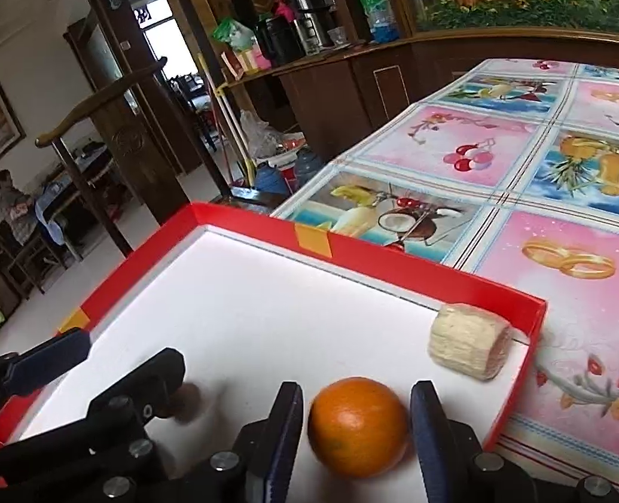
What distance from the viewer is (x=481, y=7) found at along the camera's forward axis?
95.4 centimetres

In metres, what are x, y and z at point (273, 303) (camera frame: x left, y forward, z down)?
(0.021, 0.204, 0.029)

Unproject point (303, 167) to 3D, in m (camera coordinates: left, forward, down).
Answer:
(0.032, 1.634, -0.377)

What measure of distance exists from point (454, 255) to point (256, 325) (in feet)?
0.383

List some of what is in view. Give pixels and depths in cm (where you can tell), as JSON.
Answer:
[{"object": "tray", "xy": [501, 408]}, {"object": "patterned tablecloth", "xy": [609, 216], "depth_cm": 16.9}]

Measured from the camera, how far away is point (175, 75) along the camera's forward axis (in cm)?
362.9

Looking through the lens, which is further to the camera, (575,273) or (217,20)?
(217,20)

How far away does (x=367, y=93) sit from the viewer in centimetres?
133.7

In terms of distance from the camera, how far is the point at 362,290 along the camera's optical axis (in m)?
0.187

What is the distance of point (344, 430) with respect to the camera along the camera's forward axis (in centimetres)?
9.5

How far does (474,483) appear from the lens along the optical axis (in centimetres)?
6.1

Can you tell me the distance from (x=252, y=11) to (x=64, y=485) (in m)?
2.244

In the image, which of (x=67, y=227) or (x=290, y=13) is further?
(x=67, y=227)

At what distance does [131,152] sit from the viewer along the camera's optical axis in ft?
3.197

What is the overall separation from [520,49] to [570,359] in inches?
47.09

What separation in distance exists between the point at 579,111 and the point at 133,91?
3.792 m

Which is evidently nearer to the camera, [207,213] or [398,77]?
[207,213]

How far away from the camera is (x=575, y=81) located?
33.0cm
